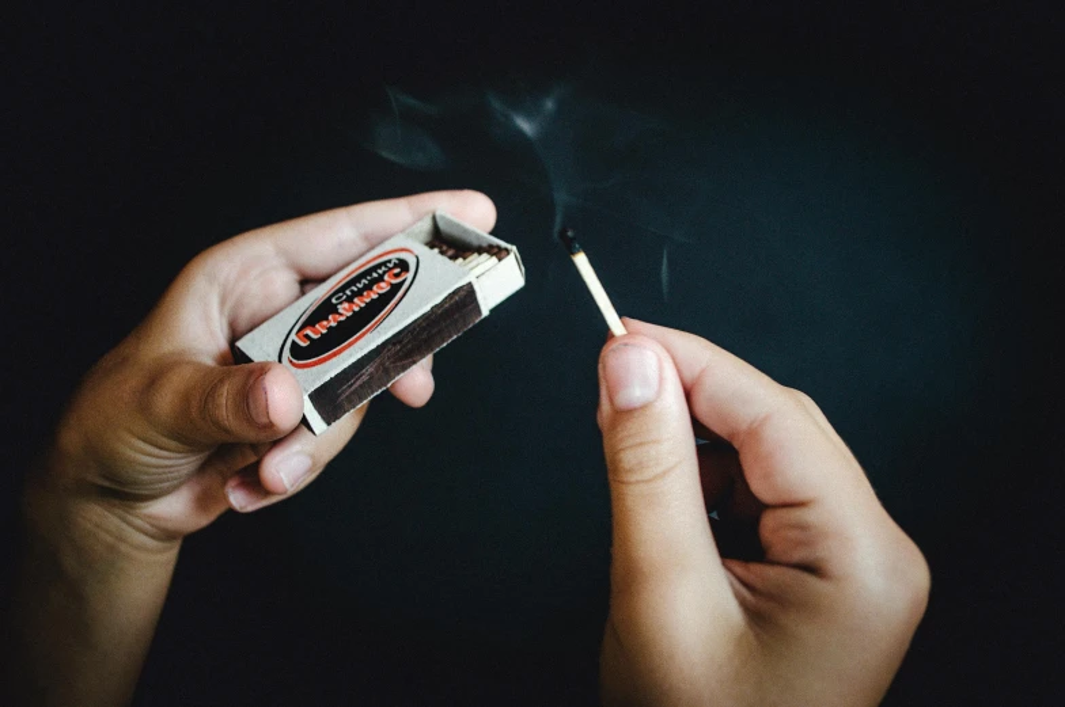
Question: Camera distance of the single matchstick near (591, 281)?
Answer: I'd estimate 4.7 in.

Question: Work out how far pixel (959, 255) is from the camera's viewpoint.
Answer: About 5.7 in.

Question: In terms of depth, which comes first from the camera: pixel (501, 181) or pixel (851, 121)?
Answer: Pixel (851, 121) is in front.

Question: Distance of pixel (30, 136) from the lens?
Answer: 7.0 in from the camera.

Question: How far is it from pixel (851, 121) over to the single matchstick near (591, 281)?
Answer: Just about 2.9 in.

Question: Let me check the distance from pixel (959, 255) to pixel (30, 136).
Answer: roughly 9.5 in

